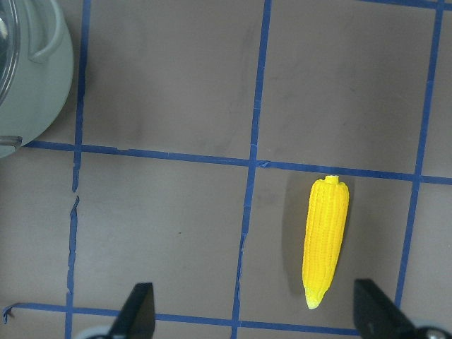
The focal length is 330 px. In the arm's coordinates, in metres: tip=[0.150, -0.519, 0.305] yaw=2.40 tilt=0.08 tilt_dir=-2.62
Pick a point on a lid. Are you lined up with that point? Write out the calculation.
Lid: pixel (8, 14)
Spot straight below the gripper: (233, 204)
Offset right in the picture ~ -0.213 m
Offset up in the picture ~ 0.209 m
Picture right, in the arm's axes = (cos(yaw), sin(yaw)) = (cos(2.40), sin(2.40)) = (-0.737, 0.675)
Picture up, in the arm's axes = (-sin(yaw), cos(yaw)) = (-0.675, -0.737)
Move = offset right * picture right + offset up * picture up = -0.213 * (-0.737, 0.675) + 0.209 * (-0.675, -0.737) = (0.016, -0.298) m
Target = tip + move = (0.150, -0.519) + (0.016, -0.298) = (0.166, -0.817) m
Distance to move = sqrt(0.016**2 + (-0.298)**2) = 0.298 m
Lined up (within 0.02 m)? 0.298 >= 0.02, so no
